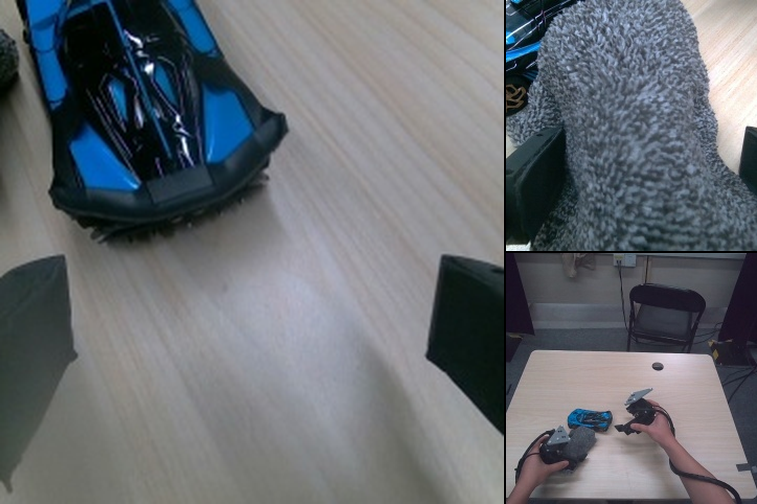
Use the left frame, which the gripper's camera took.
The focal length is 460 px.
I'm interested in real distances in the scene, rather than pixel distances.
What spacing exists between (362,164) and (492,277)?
0.278ft

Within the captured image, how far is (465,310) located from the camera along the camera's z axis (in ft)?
0.294

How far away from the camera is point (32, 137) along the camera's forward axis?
0.562ft

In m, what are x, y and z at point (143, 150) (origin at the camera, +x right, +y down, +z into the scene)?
(-0.032, -0.030, 0.131)

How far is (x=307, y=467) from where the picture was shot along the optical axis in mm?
119

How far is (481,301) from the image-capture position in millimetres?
85

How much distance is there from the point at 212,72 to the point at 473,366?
0.362 ft

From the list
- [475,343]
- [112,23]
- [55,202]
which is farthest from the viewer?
[112,23]

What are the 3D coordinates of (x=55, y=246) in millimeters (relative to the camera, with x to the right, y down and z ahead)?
(-67, -2, 149)

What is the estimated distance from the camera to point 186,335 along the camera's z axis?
0.135 metres

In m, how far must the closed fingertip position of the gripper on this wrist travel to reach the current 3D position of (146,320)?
0.042

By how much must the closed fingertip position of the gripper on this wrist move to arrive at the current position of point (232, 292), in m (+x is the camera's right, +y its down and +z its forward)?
(-0.005, 0.006, 0.028)

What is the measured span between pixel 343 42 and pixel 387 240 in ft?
0.301

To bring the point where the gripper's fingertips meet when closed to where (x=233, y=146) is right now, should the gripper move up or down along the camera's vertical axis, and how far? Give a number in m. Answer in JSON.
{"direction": "up", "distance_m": 0.037}

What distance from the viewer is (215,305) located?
5.49 inches

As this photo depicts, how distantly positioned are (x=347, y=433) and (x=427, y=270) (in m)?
0.055

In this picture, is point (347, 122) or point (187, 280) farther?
point (347, 122)

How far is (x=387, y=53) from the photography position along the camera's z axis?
0.612ft

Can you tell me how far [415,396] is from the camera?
127 millimetres

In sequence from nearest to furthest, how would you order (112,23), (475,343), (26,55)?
(475,343) < (112,23) < (26,55)

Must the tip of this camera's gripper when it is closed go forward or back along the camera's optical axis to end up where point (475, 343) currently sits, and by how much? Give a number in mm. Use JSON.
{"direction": "back", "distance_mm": 25}

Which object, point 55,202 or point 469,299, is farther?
point 55,202

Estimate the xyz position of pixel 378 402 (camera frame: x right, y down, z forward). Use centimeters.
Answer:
(3.4, 4.1, 12.7)

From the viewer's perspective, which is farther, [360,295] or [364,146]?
[364,146]

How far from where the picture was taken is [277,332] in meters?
0.135

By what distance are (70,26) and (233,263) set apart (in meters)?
0.105

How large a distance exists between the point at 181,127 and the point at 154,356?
68mm
